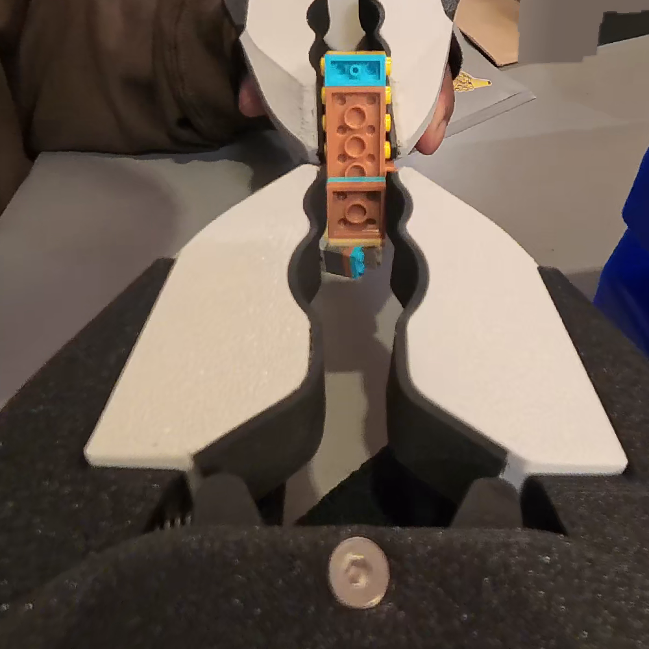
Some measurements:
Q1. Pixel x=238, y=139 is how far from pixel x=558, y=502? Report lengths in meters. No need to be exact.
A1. 0.32 m

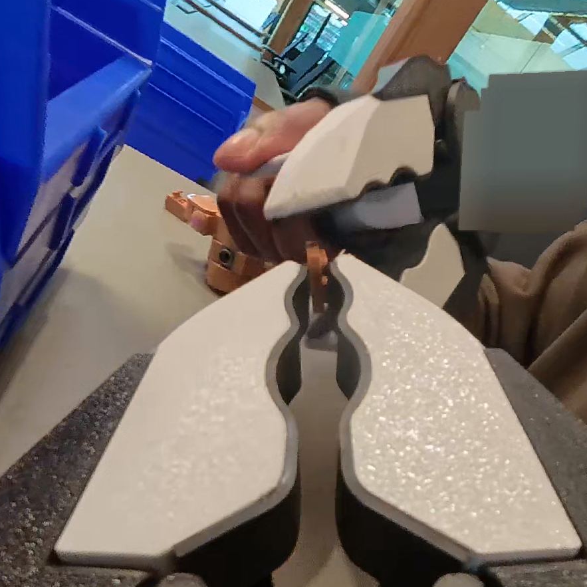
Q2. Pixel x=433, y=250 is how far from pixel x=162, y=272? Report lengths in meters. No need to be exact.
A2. 0.25 m

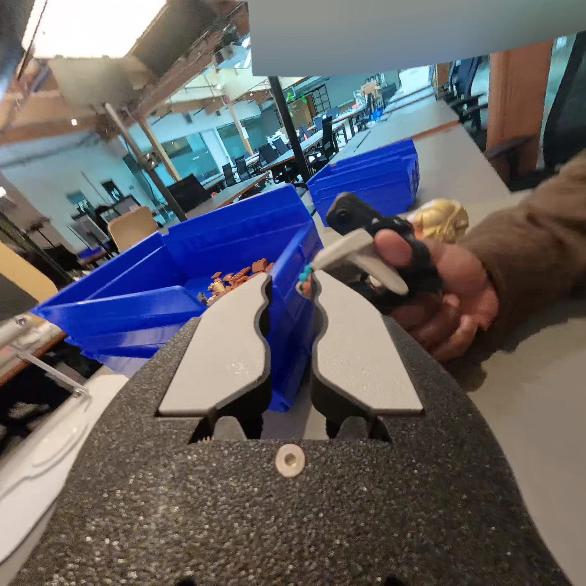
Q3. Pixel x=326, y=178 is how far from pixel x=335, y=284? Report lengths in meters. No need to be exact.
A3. 0.70 m

